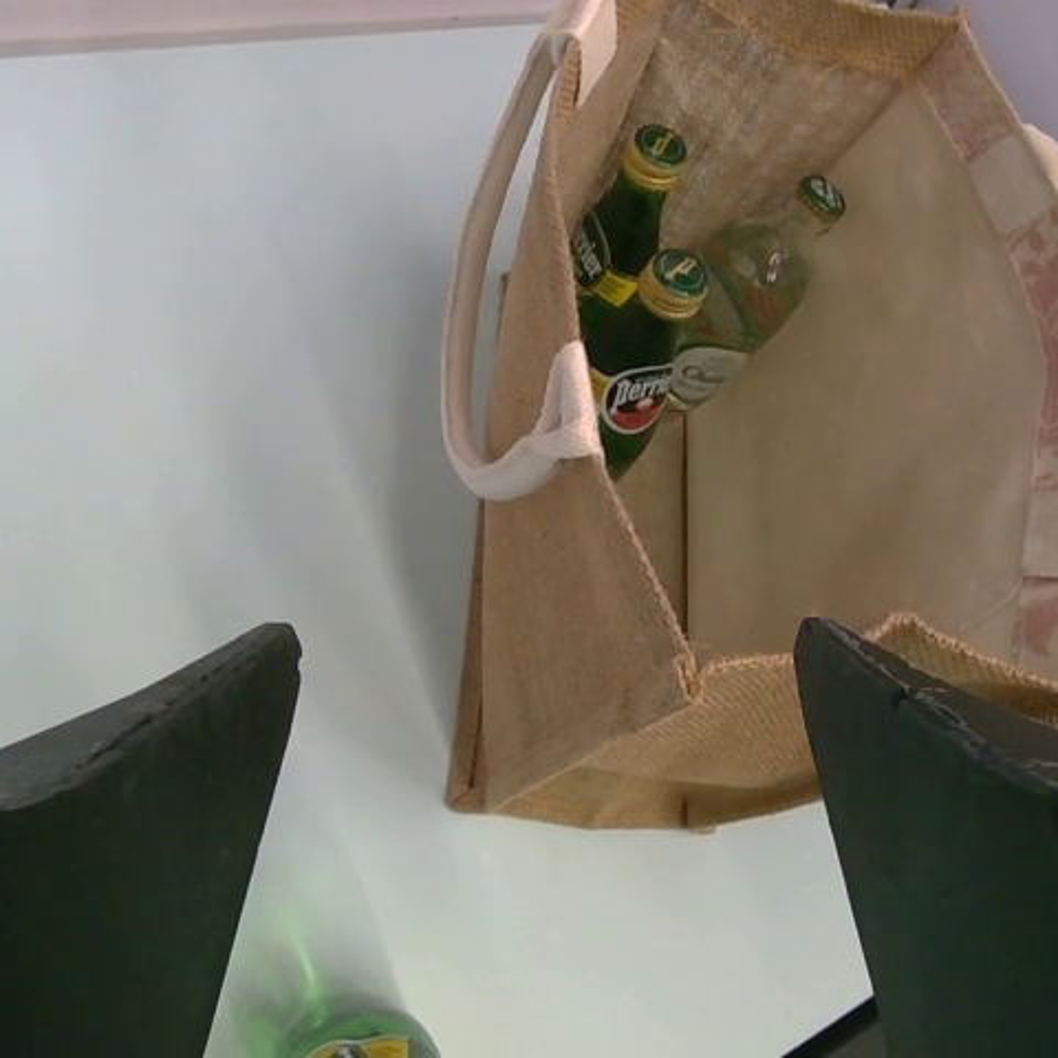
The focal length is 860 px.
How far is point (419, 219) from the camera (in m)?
0.564
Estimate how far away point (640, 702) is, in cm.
23.8
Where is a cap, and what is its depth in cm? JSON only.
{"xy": [657, 153], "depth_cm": 38.3}
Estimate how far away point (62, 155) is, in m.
0.509
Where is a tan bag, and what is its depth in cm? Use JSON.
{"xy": [902, 472], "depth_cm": 40.8}
